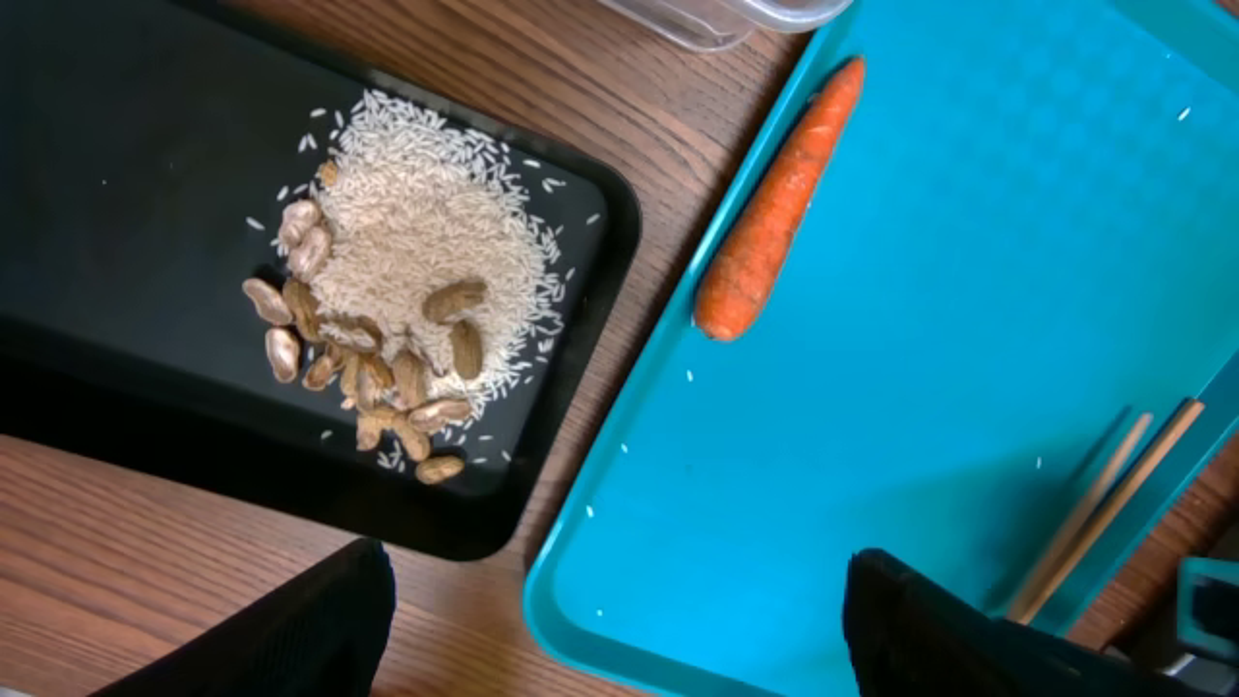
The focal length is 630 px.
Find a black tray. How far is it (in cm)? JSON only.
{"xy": [157, 105], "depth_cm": 24.7}
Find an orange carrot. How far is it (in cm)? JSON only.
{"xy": [746, 268], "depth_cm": 26.7}
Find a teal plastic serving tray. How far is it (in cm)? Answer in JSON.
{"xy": [1003, 306], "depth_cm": 30.6}
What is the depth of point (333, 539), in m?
0.319
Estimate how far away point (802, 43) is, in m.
0.262
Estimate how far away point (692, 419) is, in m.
0.312
